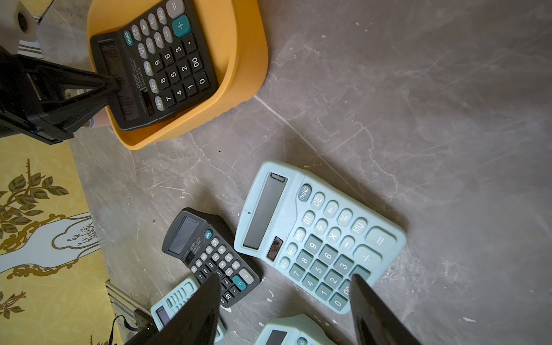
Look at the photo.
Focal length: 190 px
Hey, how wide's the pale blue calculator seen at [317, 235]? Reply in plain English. Around 14.8 cm across.
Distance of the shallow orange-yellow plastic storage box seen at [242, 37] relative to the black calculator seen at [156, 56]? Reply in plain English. They're about 16.3 cm apart.
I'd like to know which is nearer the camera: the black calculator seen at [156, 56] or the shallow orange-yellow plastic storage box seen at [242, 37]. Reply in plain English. The shallow orange-yellow plastic storage box is closer to the camera.
